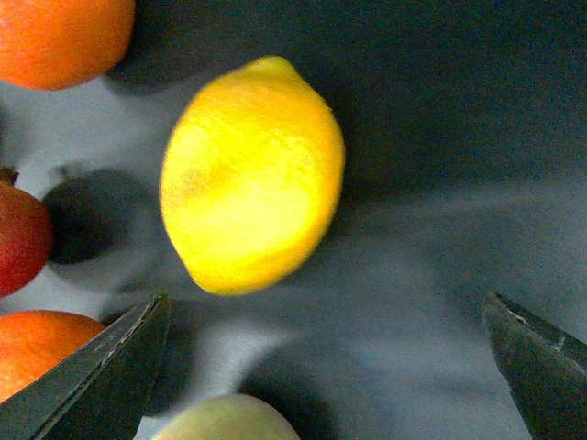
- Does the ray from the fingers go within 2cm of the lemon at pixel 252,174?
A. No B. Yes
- A
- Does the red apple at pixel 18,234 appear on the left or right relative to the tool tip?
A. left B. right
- A
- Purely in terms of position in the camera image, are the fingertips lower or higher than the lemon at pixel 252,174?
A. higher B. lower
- B
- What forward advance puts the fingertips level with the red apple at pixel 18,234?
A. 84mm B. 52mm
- A
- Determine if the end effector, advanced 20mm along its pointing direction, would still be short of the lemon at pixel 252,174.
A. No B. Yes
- B
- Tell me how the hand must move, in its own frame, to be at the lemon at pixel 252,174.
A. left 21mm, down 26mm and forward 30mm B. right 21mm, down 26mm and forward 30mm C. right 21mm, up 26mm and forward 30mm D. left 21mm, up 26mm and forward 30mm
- D
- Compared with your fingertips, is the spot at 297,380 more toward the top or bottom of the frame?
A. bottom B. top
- A
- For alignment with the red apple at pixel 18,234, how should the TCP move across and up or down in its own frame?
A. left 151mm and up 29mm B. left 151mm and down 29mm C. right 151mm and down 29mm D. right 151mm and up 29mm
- B
